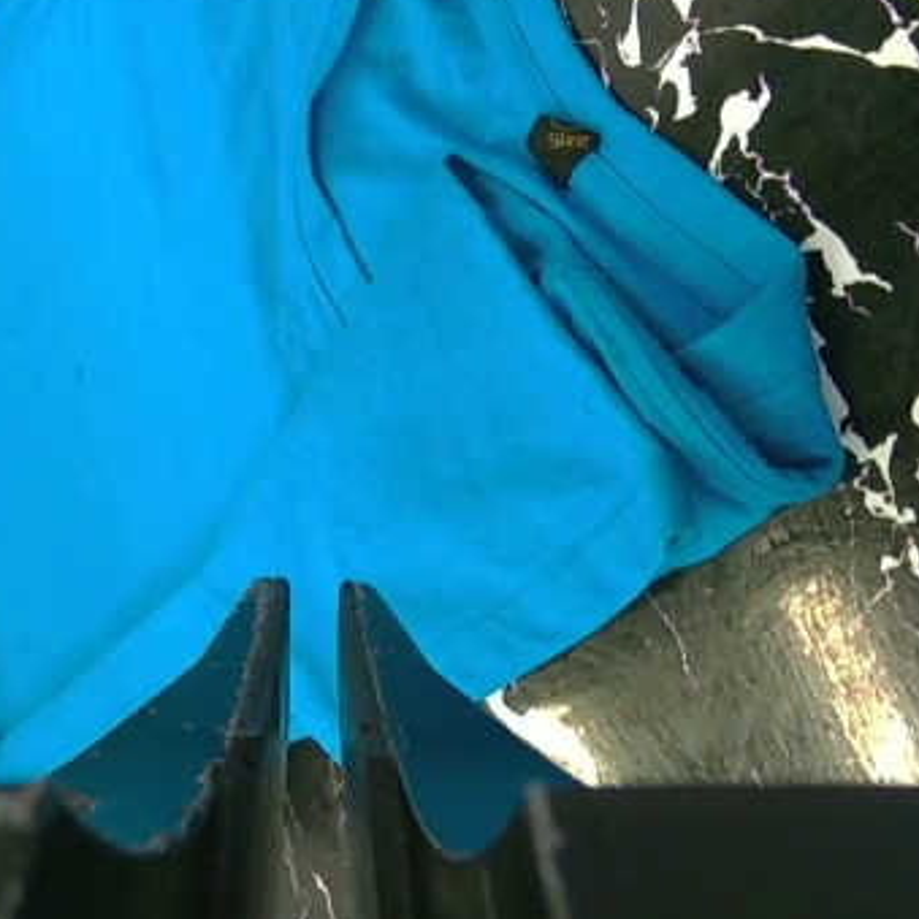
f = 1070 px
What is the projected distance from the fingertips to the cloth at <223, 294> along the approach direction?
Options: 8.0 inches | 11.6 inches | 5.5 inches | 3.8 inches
8.0 inches
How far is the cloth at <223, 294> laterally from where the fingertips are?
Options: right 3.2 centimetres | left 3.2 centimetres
left 3.2 centimetres
